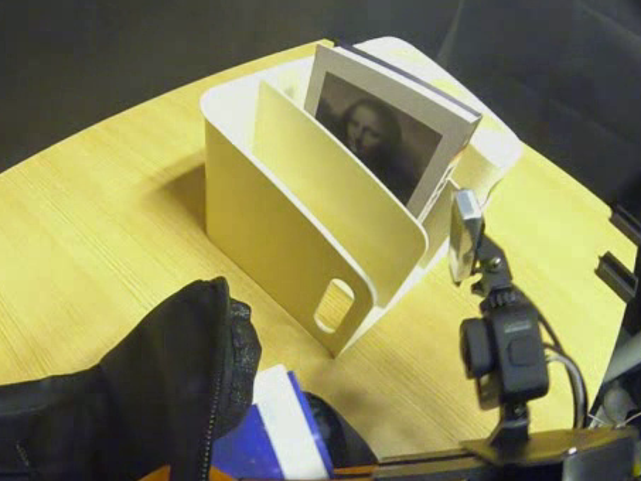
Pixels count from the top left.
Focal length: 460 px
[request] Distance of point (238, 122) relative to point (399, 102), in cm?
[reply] 16.0 centimetres
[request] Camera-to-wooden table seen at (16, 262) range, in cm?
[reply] 41.6 centimetres
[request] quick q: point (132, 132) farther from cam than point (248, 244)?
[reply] Yes
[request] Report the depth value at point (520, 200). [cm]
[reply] 70.4 centimetres
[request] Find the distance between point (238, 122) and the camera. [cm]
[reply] 43.4 centimetres
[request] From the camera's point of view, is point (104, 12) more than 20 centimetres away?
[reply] Yes
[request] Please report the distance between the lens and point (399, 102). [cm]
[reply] 37.8 centimetres
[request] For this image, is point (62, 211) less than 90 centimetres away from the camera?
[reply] Yes
